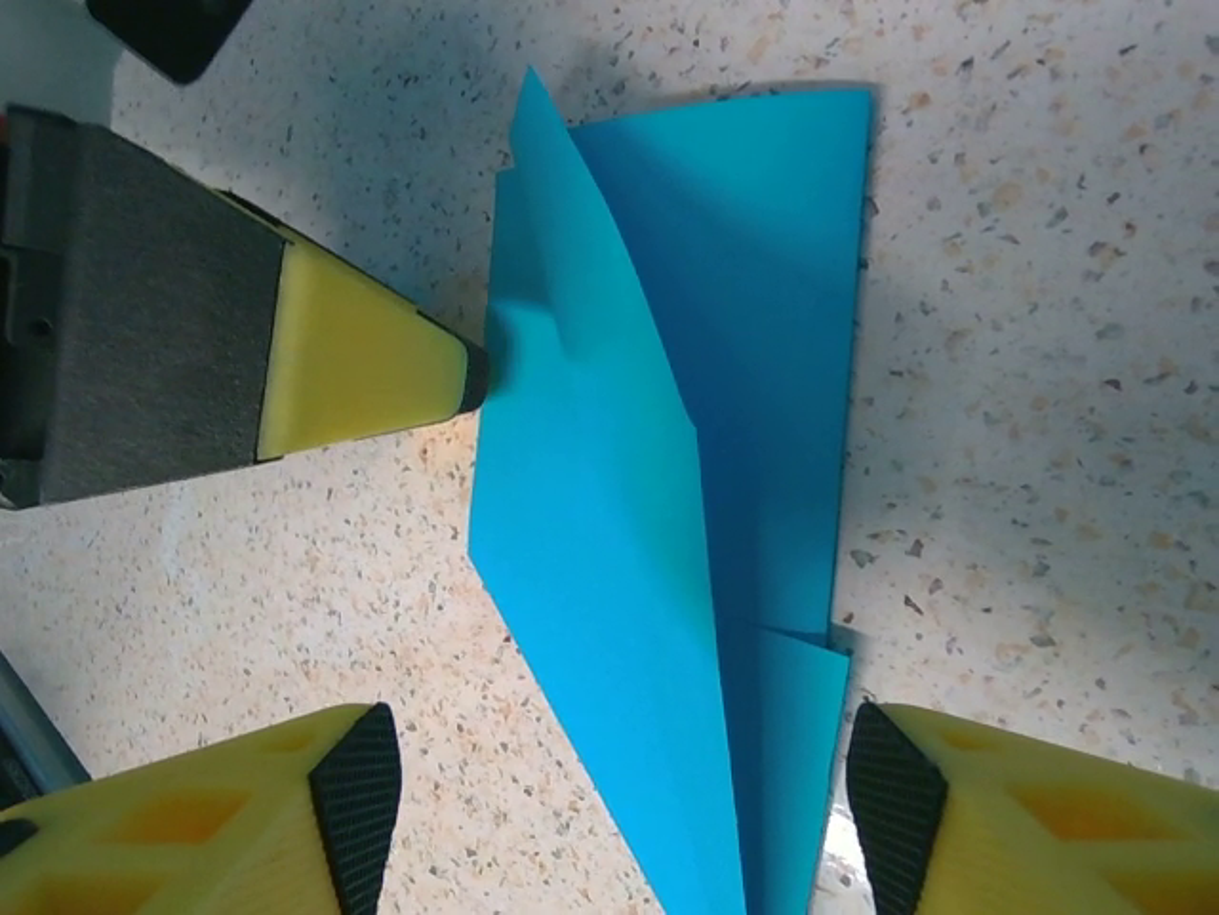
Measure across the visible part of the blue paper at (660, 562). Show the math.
Real size ≈ 16.8 cm
Opposite edges: (647, 878), (679, 109)
Size in pixels = sqrt((679 - 647)^2 + (878 - 109)^2) = 770 px
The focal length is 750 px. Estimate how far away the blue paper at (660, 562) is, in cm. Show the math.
Depth = focal length * real size / size in pixels = 750 * 16.8 / 770 = 16.4 cm
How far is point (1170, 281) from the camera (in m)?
0.112
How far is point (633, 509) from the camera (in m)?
0.160
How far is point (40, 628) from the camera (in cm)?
39.0
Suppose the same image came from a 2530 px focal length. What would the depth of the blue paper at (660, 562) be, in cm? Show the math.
Depth = focal length * real size / size in pixels = 2530 * 16.8 / 770 = 55.2 cm
